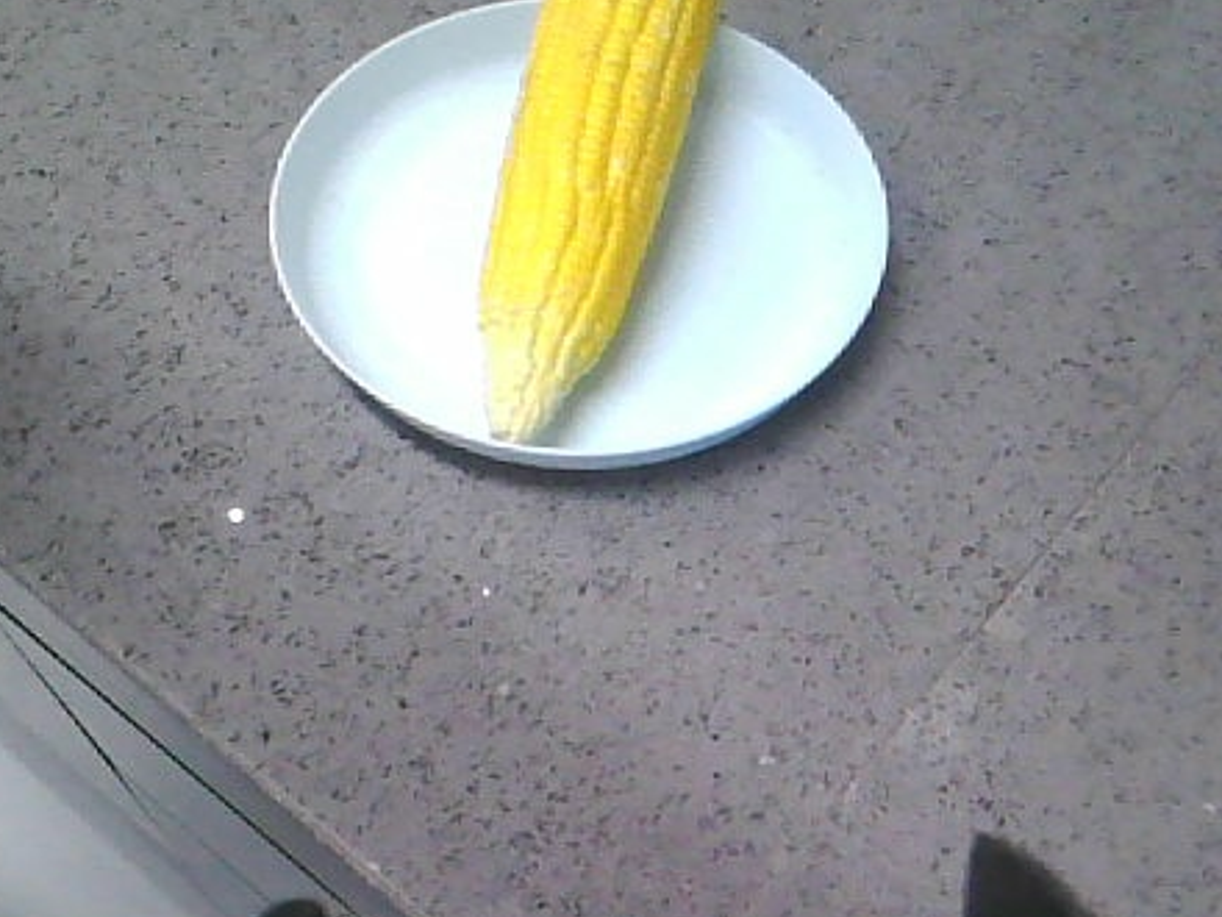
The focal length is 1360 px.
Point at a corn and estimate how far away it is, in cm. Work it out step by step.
Location: (620, 48)
Endpoints: (501, 179), (656, 223)
Apparent size = sqrt((656 - 501)**2 + (223 - 179)**2) = 161 px
Physical size ~ 4.5 cm
Distance = focal length * physical size / apparent size = 1360 * 4.5 / 161 = 38.0 cm
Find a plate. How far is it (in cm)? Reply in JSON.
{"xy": [767, 259], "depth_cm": 42.2}
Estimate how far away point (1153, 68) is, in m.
0.480
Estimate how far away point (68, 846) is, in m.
1.189
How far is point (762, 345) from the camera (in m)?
0.403
